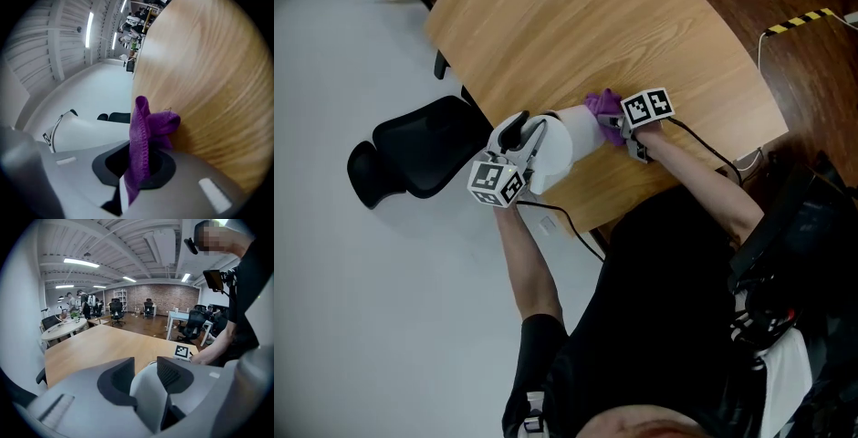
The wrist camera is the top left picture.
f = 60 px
Prompt: In the actual world, the cloth seen at [143, 133] is how far from pixel [143, 129]?
Response: 0.4 cm

Prompt: In the actual world, pixel [161, 149] is how far from pixel [163, 131]?
Response: 2.7 cm

Prompt: In the actual world, pixel [164, 120] is how far from pixel [132, 164]?
Response: 7.3 cm

Prompt: In the actual world, pixel [166, 125] is how far from pixel [154, 137]?
Response: 2.7 cm

Prompt: If I'm looking through this camera, how far away is pixel [166, 125]?
Response: 8.7 cm

